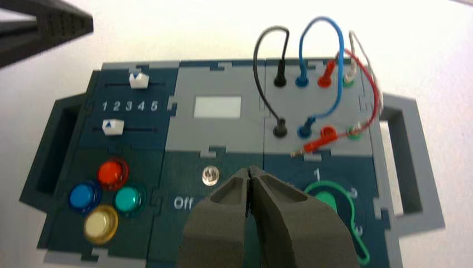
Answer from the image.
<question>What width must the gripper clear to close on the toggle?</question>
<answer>about 1.7 centimeters</answer>
